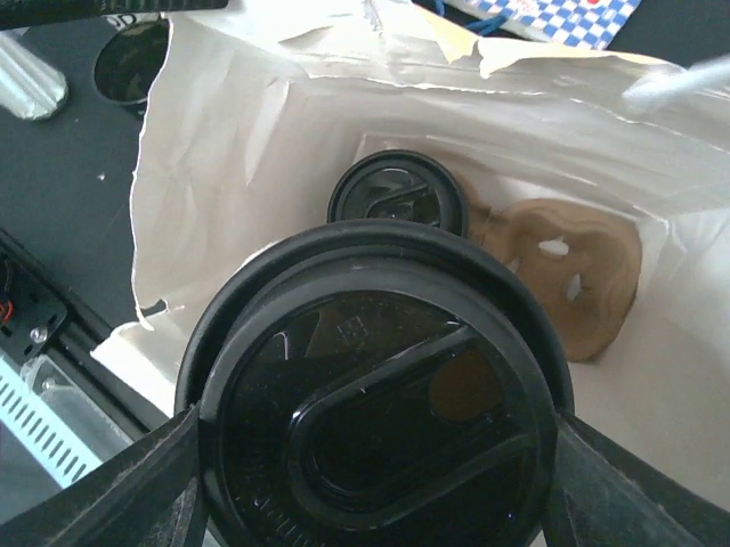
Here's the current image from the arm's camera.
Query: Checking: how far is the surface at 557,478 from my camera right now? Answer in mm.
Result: The camera is 80 millimeters from the surface at 557,478.
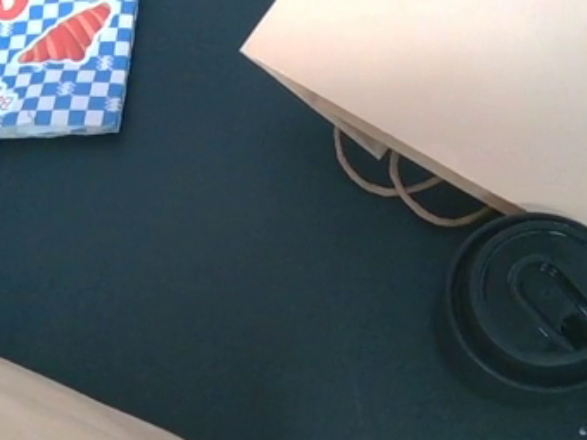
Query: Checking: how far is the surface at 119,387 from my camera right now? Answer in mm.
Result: The camera is 380 millimeters from the surface at 119,387.
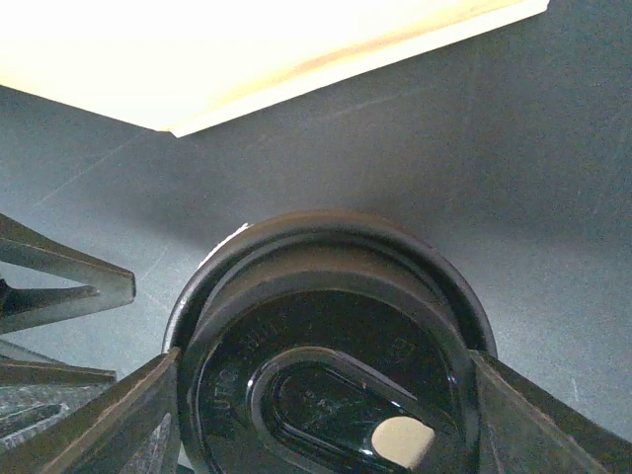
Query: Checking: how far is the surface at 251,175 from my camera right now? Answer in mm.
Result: The camera is 234 millimeters from the surface at 251,175.
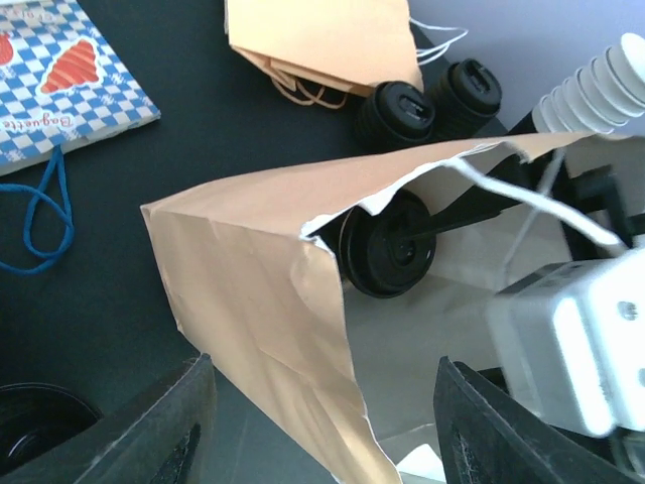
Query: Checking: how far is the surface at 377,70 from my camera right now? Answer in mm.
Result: The camera is 508 millimeters from the surface at 377,70.
